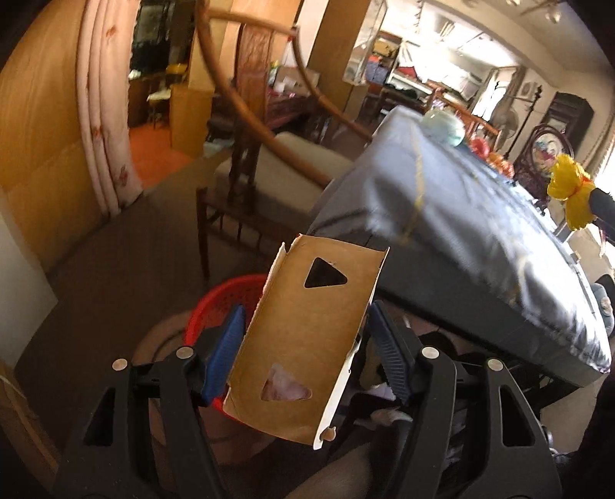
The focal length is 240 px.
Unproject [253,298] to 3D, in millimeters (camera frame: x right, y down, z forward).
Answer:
(-80, 76, 331)

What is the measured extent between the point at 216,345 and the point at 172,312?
902mm

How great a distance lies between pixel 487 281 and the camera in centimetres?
18.3

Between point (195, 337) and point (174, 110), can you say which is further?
point (174, 110)

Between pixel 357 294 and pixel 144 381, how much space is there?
0.343 ft

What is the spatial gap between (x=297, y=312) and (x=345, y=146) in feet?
9.025

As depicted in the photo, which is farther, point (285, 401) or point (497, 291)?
point (497, 291)

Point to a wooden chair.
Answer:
(265, 154)

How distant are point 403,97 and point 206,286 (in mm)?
3933

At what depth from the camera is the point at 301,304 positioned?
0.390ft

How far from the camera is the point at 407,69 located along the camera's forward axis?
366.9 centimetres

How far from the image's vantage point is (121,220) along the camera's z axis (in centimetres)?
102.2

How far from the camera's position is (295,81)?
76.05 inches

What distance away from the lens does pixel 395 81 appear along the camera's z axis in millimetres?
3940

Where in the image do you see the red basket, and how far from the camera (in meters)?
[223,299], 0.293 meters

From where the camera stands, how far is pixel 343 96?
83.25 inches

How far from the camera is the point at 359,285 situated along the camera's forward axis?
12.2 cm

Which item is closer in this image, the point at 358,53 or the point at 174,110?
the point at 174,110

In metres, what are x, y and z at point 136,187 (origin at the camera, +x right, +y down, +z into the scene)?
(-1.098, -0.377, 1.187)
